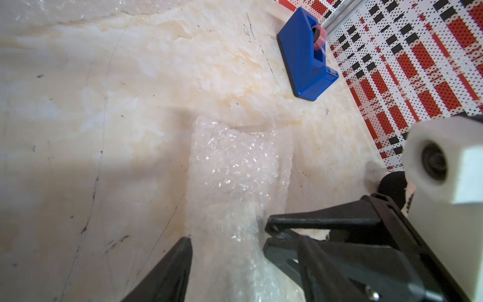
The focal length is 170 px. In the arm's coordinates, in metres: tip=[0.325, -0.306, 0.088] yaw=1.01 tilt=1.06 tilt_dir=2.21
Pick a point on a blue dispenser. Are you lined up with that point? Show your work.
Blue dispenser: pixel (311, 77)
Where the gripper would land if it went straight down: (198, 245)
Gap right in the image ≈ 0.158 m
Gap up in the image ≈ 0.248 m
Image right, in the arm's axes = (cos(yaw), sin(yaw)) = (cos(1.01), sin(1.01)) = (0.532, 0.847)
Image up, in the arm's axes = (-sin(yaw), cos(yaw)) = (-0.847, 0.532)
Move = gap right * image right + gap up * image up = 0.158 * (0.532, 0.847) + 0.248 * (-0.847, 0.532) = (-0.126, 0.266) m
Goal = tip + move = (0.325, -0.306) + (-0.126, 0.266) = (0.199, -0.040) m
Distance to move = sqrt((-0.126)^2 + 0.266^2) = 0.294 m
Lined up (within 0.02 m)? 0.294 >= 0.02, so no
